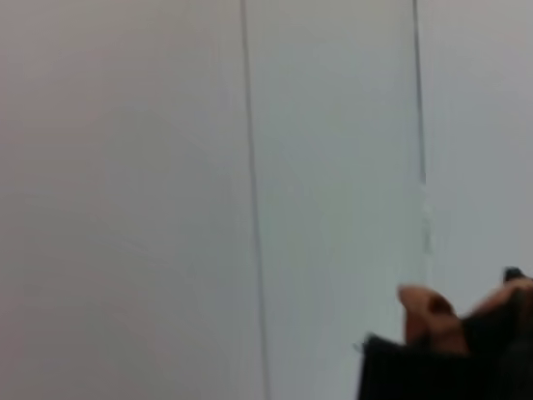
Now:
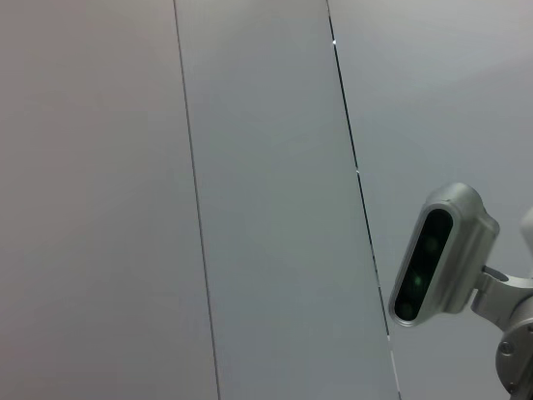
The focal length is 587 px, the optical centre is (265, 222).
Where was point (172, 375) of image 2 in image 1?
[206, 167]
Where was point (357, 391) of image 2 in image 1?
[381, 213]
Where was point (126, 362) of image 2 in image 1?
[162, 146]
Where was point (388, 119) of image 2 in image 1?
out of view
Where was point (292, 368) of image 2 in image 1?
[321, 181]
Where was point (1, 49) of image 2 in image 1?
out of view
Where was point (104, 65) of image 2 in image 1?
out of view
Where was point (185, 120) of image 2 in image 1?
out of view
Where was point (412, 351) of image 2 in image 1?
[441, 182]
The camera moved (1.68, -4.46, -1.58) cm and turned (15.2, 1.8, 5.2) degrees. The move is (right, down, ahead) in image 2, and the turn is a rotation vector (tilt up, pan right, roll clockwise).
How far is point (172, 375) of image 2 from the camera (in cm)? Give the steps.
Match in image 1: (206, 167)
Lens distortion: small
Corrected for the turn = (206, 167) rotated by (-15.2, -1.8, -5.2) degrees = (189, 330)
Parallax in y = 330 - 375 = -45 px
Pixels from centre = 330 - 222 = 108 px
Depth = (focal length × move down - pixels from centre × move ahead) / parallax = (587 × (-4.46) - 108 × (-1.58)) / (-45) = (-2618.02 - (-170.64)) / (-45) = -2447.38 / (-45) = 54.4 cm
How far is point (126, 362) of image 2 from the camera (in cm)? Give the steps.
Match in image 1: (162, 146)
Lens distortion: small
Corrected for the turn = (162, 146) rotated by (-15.2, -1.8, -5.2) degrees = (143, 313)
Parallax in y = 313 - 362 = -49 px
Pixels from centre = 313 - 222 = 91 px
Depth = (focal length × move down - pixels from centre × move ahead) / parallax = (587 × (-4.46) - 91 × (-1.58)) / (-49) = (-2618.02 - (-143.78)) / (-49) = -2474.24 / (-49) = 50.5 cm
